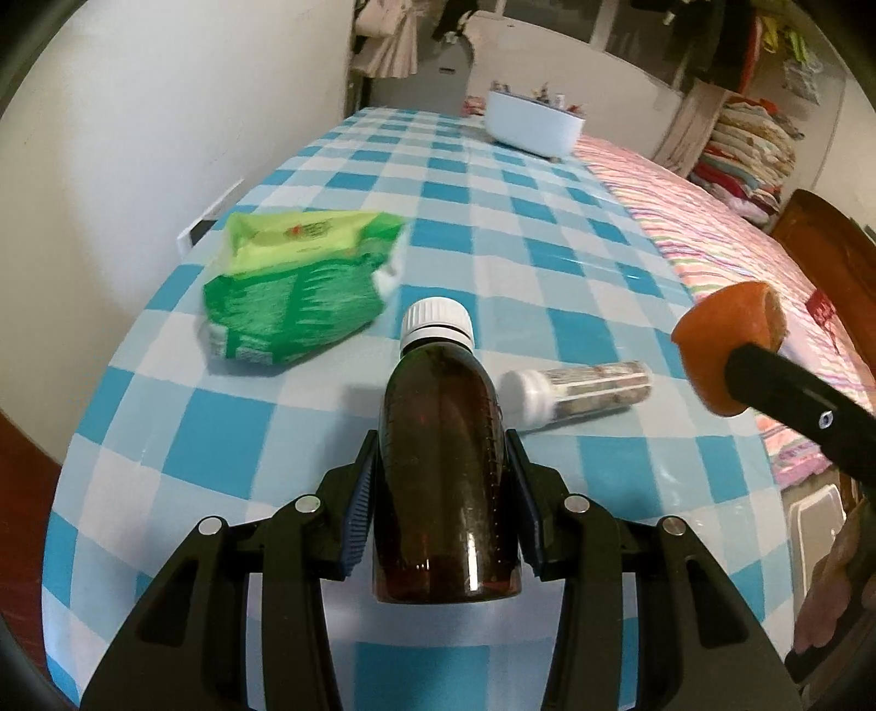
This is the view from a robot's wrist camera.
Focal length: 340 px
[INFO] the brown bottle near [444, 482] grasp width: 3.6 cm
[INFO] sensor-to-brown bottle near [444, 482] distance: 8.0 cm
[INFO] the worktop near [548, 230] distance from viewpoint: 34.6 cm
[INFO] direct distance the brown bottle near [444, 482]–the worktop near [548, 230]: 34.1 cm
